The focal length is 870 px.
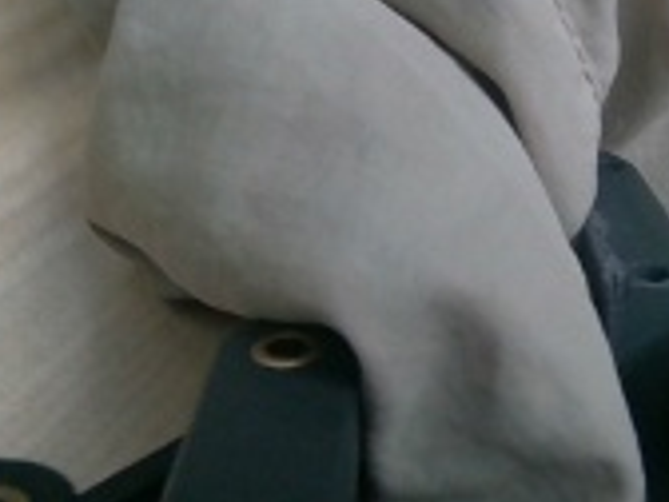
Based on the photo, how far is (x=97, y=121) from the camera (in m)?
0.083

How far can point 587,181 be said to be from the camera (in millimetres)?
87

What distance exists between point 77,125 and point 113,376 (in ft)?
0.118

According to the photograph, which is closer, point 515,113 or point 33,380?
point 515,113

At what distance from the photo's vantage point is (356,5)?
0.079 metres

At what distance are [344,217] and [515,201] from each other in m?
0.015

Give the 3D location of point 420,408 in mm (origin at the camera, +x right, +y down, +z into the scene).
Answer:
(7, 13, 72)

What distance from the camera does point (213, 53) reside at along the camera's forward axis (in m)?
0.078

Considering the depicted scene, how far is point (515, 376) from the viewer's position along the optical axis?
0.070 m

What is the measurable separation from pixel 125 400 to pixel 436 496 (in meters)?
0.048

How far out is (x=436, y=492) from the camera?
7.2 centimetres

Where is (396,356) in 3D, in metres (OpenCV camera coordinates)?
(0.005, 0.009, 0.072)

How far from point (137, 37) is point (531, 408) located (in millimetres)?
48

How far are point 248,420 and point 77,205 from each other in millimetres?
59

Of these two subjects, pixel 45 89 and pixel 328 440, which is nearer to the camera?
pixel 328 440

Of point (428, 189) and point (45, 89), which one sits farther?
point (45, 89)

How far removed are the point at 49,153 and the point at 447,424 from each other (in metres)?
0.072

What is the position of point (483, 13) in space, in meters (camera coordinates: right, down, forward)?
(0.014, -0.023, 0.080)

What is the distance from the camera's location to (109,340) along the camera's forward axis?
0.110m

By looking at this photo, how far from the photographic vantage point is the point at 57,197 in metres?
0.117

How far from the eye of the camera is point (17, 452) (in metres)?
0.103
